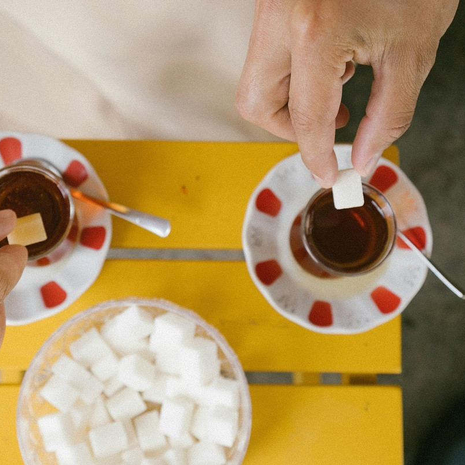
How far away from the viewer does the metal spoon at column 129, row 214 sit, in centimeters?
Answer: 39.9 cm
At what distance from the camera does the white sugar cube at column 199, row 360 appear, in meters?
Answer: 0.376 m
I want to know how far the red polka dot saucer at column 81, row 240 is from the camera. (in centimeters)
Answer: 39.9 cm
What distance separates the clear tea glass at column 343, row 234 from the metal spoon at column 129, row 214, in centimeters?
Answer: 11.7 cm
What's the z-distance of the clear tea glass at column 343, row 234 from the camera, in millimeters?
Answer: 387 mm
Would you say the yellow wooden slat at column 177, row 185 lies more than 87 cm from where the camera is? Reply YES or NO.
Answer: NO
